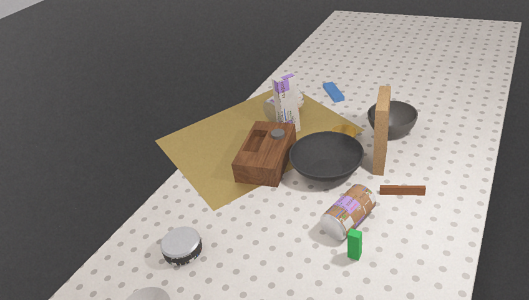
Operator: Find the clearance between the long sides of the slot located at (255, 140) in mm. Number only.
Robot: 41
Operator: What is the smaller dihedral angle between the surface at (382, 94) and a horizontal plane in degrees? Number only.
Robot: 0
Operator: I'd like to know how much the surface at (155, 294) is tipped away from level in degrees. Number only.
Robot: 50
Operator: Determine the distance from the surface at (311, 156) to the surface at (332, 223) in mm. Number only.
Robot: 268
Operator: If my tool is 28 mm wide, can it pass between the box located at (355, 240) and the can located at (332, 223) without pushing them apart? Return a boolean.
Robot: False
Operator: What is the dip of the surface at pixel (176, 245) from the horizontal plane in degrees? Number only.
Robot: 0
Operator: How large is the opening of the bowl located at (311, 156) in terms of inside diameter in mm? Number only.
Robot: 174
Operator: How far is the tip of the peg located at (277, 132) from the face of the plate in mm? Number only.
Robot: 11
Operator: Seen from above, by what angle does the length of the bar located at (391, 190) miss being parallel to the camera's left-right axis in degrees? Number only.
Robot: 9
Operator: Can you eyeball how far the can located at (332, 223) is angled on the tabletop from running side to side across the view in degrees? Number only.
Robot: 46
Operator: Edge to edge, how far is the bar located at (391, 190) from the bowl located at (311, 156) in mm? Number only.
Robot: 63
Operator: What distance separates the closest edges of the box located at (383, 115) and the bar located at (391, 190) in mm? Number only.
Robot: 56
